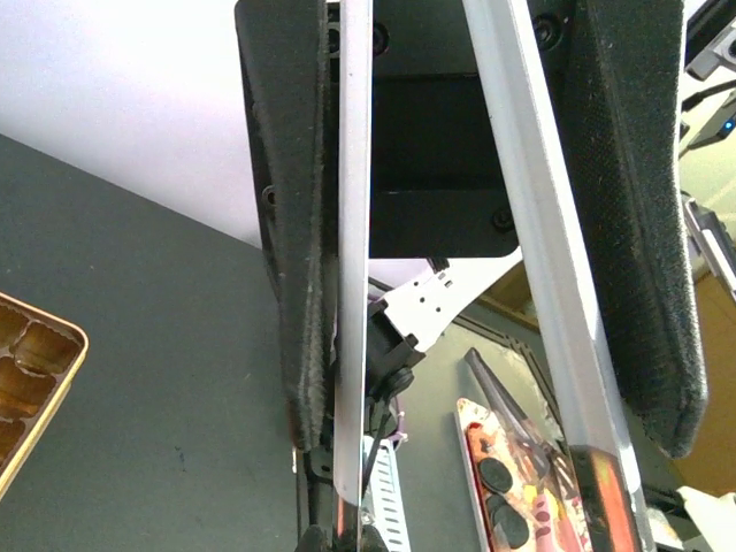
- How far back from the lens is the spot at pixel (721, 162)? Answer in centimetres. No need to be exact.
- 292cm
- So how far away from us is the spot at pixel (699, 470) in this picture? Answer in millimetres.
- 2843mm
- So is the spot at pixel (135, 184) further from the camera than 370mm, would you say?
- yes
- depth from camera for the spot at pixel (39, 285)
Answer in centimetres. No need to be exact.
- 46cm
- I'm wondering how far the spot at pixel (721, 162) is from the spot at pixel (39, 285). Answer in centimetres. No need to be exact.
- 344cm
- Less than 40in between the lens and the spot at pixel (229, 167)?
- yes
